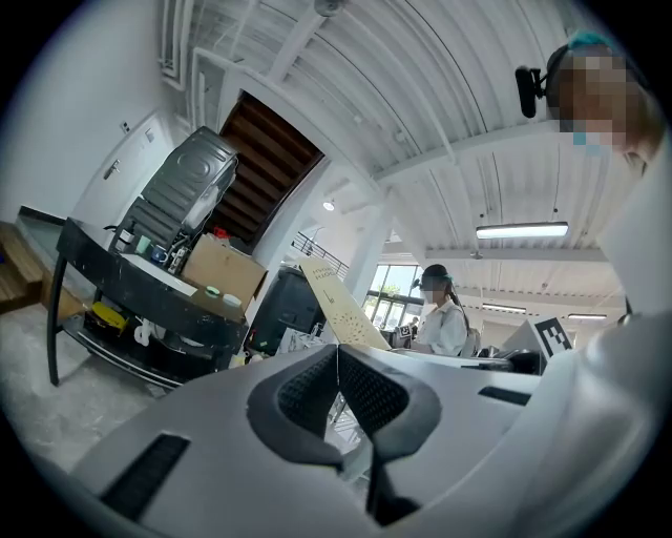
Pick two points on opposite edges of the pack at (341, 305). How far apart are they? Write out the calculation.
True size ≈ 3.8 cm
Edges: (326, 317), (353, 297)
Size in the image = √((353 - 326)² + (317 - 297)²) = 34 px
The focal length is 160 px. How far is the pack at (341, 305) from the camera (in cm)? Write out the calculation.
Distance = focal length · true size / size in the image = 160 · 3.8 / 34 = 17.9 cm
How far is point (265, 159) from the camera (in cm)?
180.7
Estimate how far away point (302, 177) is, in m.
2.283
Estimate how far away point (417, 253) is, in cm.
271.3
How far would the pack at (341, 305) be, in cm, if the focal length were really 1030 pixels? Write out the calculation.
Distance = focal length · true size / size in the image = 1030 · 3.8 / 34 = 115.1 cm
